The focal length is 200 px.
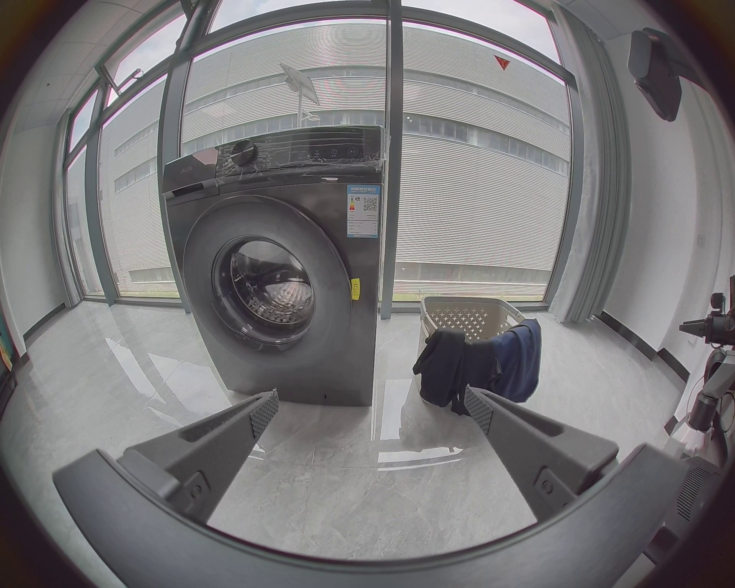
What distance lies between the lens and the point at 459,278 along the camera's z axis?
134.1 centimetres

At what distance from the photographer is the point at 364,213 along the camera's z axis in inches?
15.67

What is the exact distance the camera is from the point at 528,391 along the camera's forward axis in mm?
530

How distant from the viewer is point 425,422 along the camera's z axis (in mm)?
619

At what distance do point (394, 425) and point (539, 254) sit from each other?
1.631 m

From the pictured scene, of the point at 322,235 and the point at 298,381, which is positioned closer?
the point at 322,235

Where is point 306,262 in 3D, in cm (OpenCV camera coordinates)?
(-12.9, -6.7, 41.7)

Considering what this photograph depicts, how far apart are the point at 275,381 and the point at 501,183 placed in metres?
1.647

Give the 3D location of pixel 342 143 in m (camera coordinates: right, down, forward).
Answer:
(-0.047, -0.296, 0.335)

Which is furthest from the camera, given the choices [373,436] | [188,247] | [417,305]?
[417,305]

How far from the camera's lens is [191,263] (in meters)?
0.413

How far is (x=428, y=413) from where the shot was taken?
0.652 meters

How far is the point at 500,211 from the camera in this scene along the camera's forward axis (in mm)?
1138

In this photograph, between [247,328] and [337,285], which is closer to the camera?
[337,285]

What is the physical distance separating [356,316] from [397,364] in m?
0.510

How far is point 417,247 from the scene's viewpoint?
1.240 meters

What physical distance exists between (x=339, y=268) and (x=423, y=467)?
2.042 ft

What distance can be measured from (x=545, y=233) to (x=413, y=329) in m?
1.313

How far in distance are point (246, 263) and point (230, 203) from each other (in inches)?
7.87

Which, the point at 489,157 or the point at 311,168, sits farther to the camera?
the point at 489,157

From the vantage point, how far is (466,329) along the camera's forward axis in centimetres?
80.7

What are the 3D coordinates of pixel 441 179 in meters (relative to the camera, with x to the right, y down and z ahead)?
(0.449, -0.687, 1.063)

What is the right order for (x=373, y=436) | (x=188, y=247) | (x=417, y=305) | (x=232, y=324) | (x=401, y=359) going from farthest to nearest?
(x=417, y=305)
(x=401, y=359)
(x=373, y=436)
(x=232, y=324)
(x=188, y=247)
